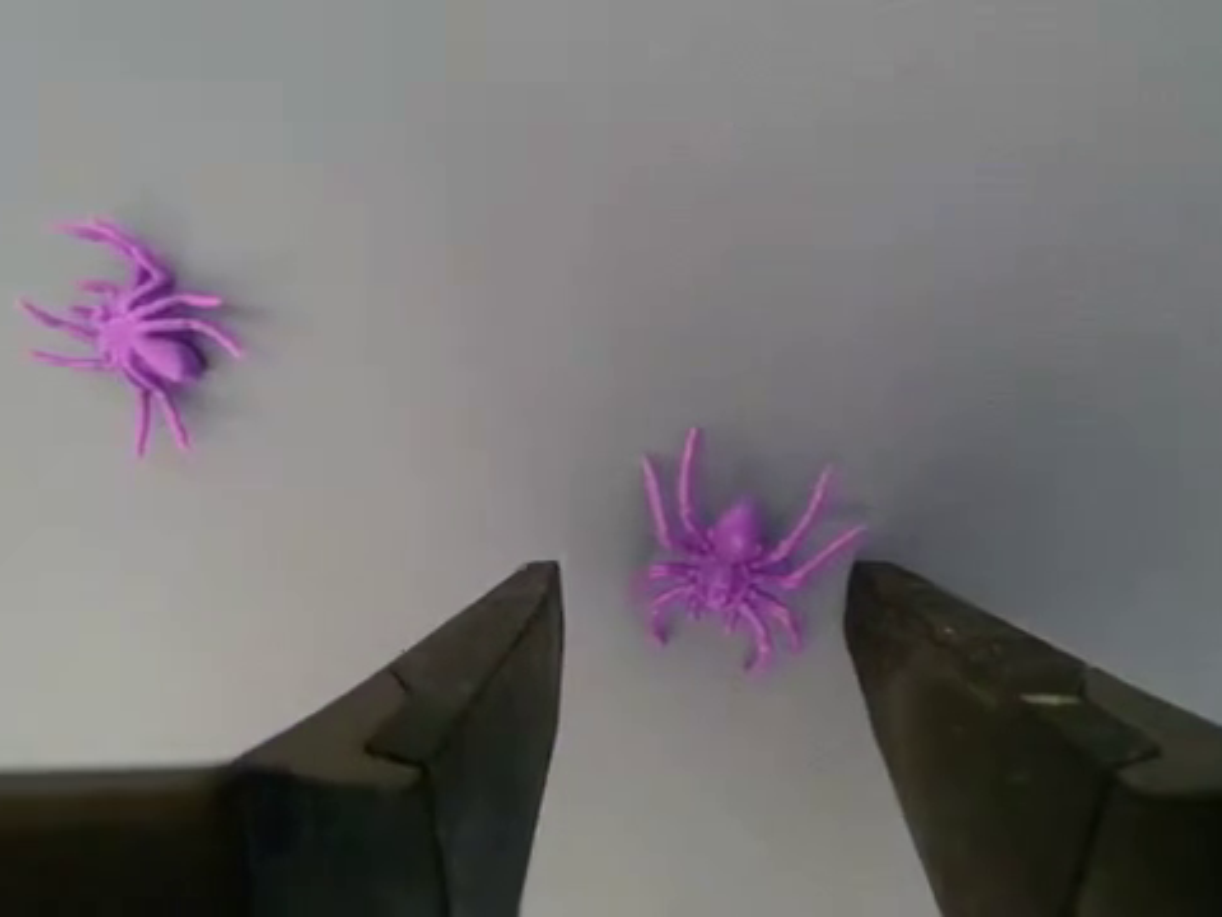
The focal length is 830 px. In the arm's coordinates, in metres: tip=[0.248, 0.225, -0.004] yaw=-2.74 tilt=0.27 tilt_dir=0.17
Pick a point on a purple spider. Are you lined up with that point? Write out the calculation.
Purple spider: pixel (731, 574)
Spot straight below the gripper: (727, 600)
Offset right in the picture ≈ 0.000 m
Offset up in the picture ≈ 0.003 m
Picture right, in the arm's axes = (cos(yaw), sin(yaw)) = (cos(-2.74), sin(-2.74)) = (-0.920, -0.391)
Picture up, in the arm's axes = (-sin(yaw), cos(yaw)) = (0.391, -0.920)
Move = offset right × picture right + offset up × picture up = 0.000 × (-0.920, -0.391) + 0.003 × (0.391, -0.920) = (0.001, -0.003) m
Target = tip + move = (0.248, 0.225) + (0.001, -0.003) = (0.249, 0.222) m
Length of the move = √(0.001² + (-0.003)²) = 0.003 m
Lined up (within 0.02 m)? 0.003 < 0.02, so yes
